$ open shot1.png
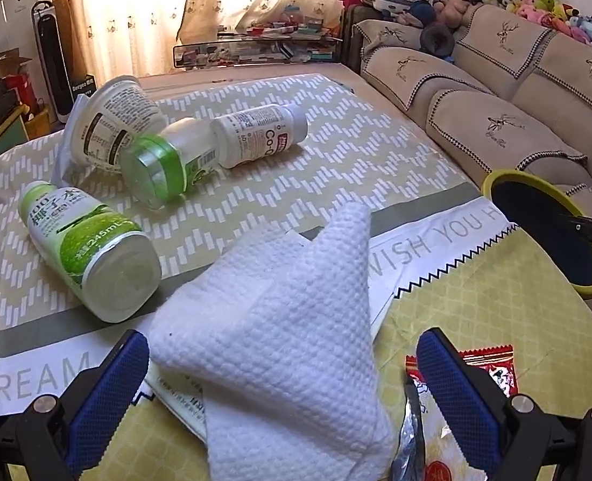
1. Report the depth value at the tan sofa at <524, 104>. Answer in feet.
4.4 feet
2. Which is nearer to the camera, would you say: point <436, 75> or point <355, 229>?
point <355, 229>
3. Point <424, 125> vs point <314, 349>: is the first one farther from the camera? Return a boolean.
true
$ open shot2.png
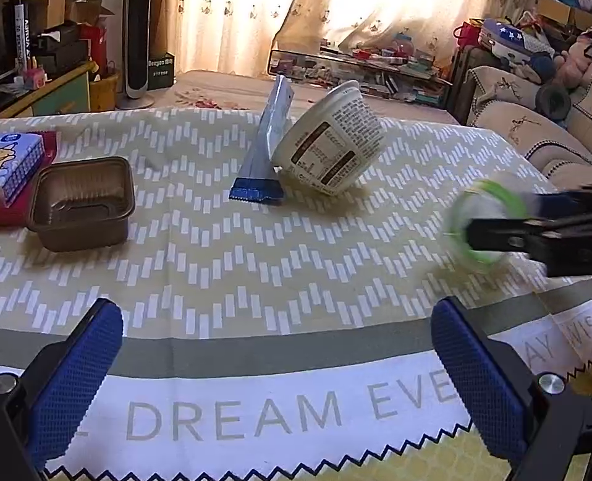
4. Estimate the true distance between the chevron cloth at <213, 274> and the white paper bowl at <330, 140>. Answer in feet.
0.4 feet
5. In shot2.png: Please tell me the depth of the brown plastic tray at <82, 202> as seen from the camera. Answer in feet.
0.8 feet
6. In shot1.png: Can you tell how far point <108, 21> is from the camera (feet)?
6.0 feet
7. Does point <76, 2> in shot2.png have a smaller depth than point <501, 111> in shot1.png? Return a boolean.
false
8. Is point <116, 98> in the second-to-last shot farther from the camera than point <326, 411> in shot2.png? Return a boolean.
true
